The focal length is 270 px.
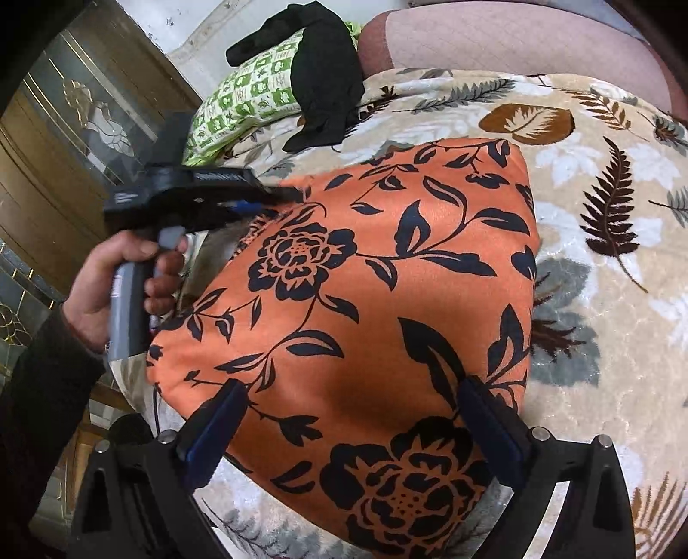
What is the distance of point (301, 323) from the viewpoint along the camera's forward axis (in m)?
0.143

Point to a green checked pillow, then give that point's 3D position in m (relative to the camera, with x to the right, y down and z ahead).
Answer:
[248, 103], at (-0.207, -0.413, 0.406)

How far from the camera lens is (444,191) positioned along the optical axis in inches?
5.81

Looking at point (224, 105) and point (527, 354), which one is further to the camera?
point (224, 105)

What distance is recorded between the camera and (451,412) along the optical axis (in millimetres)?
96

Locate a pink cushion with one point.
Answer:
(516,39)

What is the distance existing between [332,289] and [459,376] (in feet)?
0.266

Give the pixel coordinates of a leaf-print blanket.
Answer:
(602,142)

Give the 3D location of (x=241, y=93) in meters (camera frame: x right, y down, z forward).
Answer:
(-0.223, -0.439, 0.392)

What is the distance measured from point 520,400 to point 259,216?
0.231m

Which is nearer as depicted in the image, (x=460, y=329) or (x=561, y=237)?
(x=460, y=329)

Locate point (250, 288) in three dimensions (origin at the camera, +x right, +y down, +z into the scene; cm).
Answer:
(-6.6, -0.9, 17.0)

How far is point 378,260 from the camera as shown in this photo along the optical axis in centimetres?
14.5

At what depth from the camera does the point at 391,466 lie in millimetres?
93

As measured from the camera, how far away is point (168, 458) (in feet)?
0.172

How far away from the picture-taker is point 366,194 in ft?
0.569

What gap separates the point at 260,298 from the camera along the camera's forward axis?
0.535 feet

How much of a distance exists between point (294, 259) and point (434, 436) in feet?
0.435

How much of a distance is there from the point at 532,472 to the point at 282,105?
593 mm

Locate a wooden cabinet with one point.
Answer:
(55, 142)

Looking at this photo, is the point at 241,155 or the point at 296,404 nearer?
the point at 296,404
